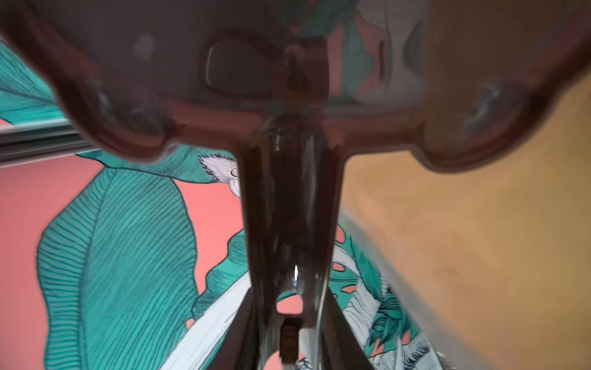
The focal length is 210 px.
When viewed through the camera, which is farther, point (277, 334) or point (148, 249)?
point (148, 249)

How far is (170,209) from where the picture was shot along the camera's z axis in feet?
1.155

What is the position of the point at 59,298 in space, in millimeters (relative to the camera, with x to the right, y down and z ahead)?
(-306, 149, 276)

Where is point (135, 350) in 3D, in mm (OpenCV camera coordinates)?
(-212, 221, 285)

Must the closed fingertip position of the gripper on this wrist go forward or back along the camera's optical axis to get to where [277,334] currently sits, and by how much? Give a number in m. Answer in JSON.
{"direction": "back", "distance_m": 0.025}

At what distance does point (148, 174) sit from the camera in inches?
14.04

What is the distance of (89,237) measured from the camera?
0.305 m

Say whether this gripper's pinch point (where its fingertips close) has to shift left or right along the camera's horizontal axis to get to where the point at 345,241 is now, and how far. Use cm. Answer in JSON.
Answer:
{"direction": "right", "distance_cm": 12.1}

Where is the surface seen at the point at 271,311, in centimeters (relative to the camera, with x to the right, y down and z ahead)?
(-0.6, 4.4, 7.5)

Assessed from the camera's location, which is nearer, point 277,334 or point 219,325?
point 277,334

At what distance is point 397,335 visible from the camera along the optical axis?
0.427 m

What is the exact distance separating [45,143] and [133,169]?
113 mm

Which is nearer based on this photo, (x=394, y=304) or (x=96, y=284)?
(x=96, y=284)

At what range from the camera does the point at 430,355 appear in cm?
44.2

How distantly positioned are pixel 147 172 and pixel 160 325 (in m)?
0.224

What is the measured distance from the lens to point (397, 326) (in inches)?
17.03

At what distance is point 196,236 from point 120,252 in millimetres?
106

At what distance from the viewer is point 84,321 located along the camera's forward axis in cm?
27.7

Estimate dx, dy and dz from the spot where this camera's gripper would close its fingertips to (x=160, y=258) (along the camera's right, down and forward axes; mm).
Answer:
(-203, 66, 232)

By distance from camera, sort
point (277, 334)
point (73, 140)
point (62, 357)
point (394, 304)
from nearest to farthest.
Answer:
point (277, 334)
point (62, 357)
point (73, 140)
point (394, 304)

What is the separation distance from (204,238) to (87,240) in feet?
0.522

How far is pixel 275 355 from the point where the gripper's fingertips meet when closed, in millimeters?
34

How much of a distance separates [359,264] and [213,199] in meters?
0.324

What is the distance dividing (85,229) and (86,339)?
5.35 inches

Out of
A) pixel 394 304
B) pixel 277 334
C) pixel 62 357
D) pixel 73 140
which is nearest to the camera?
pixel 277 334

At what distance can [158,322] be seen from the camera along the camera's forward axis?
0.303 m

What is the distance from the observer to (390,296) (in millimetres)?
447
